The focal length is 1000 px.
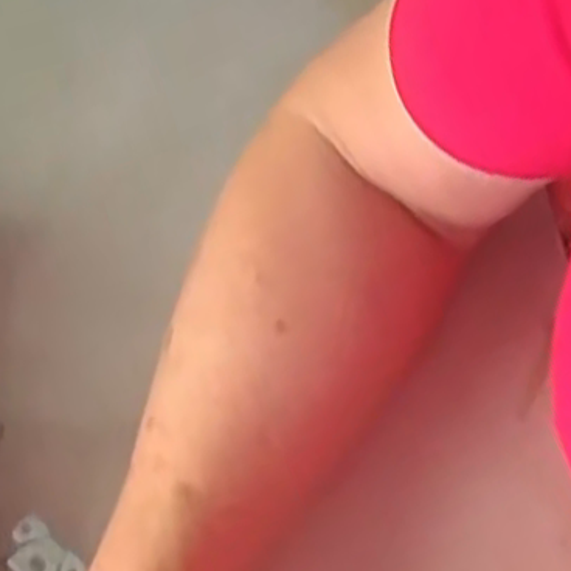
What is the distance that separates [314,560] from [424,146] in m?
0.165

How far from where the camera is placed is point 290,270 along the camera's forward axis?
1.248 feet

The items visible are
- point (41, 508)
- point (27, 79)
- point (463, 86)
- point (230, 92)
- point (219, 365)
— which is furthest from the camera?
point (27, 79)

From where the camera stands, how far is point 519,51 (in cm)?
31.7

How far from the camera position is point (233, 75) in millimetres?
511

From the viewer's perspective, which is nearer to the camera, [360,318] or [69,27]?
[360,318]

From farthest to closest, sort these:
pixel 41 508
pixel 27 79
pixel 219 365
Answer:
pixel 27 79
pixel 41 508
pixel 219 365

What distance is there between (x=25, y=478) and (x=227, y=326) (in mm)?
116

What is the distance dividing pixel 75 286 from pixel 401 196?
0.157m

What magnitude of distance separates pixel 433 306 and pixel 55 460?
0.561ft

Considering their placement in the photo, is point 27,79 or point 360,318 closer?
point 360,318

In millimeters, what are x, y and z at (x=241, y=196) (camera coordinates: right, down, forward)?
(-17, -35, 387)

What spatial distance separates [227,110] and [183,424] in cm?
19.7

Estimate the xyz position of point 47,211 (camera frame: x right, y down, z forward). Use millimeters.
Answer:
(-113, -35, 475)

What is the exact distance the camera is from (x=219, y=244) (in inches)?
15.24

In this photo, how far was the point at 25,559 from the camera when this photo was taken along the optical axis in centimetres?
38.6

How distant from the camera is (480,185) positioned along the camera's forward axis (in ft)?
1.294

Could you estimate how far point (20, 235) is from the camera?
464 millimetres

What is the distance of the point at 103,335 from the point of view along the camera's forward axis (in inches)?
17.58

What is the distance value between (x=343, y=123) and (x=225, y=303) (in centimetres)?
8.4

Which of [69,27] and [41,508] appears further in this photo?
[69,27]

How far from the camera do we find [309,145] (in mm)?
389

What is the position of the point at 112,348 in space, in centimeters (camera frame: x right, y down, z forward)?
(-7.6, 2.8, 44.5)
